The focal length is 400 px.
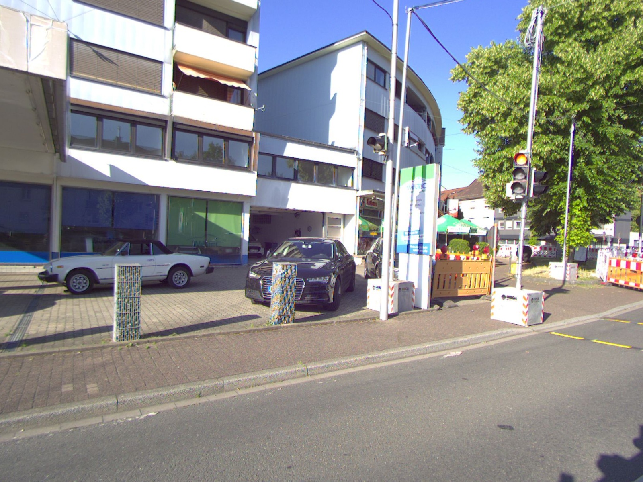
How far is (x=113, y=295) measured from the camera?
16.8 feet

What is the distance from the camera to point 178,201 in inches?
654

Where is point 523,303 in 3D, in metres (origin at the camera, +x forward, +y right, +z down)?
(7.70, 3.90, 1.16)

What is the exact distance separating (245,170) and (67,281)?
9.46 metres

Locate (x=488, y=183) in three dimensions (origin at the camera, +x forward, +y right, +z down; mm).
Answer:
(16758, 6972, -2322)

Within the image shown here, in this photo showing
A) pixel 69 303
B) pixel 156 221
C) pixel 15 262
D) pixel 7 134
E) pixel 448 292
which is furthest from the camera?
pixel 156 221

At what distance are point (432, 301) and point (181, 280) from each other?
252 inches

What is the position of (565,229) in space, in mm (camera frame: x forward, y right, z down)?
(17007, 10343, -460)

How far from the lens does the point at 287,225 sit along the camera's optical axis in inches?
986

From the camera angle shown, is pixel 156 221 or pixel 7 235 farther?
pixel 156 221

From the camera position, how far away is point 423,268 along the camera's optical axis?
8.67 meters

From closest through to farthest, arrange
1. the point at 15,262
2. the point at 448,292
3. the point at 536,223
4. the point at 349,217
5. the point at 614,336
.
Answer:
the point at 614,336 < the point at 448,292 < the point at 15,262 < the point at 349,217 < the point at 536,223

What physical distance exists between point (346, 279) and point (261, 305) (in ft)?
9.93

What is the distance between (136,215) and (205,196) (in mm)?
2958

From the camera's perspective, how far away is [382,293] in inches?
289

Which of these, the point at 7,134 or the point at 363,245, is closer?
the point at 7,134

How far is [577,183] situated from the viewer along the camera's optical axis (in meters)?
16.7

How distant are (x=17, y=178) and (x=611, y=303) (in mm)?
18787

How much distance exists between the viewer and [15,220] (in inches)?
536

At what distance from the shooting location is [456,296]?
1057 centimetres

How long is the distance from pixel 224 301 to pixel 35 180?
1028cm

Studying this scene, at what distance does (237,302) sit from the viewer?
831 cm

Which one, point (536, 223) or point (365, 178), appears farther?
point (536, 223)
